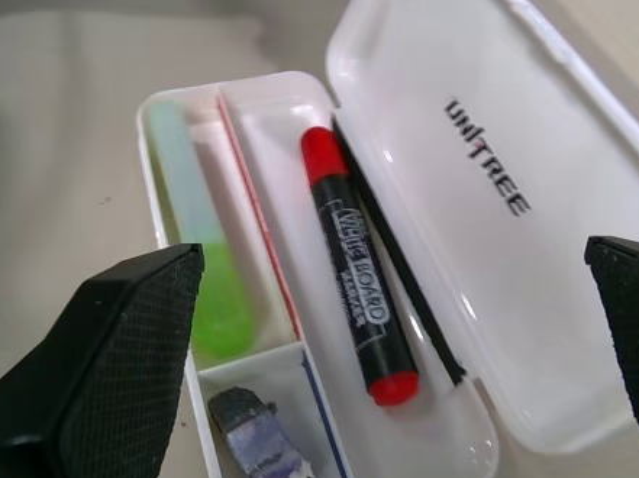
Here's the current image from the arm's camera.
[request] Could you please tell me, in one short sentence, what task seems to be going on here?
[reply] The gripper seems to be picking up or placing stationery in a white case.
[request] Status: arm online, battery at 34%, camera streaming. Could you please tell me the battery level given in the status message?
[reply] 34%
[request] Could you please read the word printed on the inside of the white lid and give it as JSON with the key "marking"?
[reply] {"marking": "UNITREE"}
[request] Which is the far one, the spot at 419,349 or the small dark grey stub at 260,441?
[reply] the spot at 419,349
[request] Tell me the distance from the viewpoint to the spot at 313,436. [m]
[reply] 0.188 meters
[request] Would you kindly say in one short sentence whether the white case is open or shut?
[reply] The white case is open.
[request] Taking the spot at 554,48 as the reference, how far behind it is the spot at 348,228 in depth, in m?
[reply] 0.061 meters
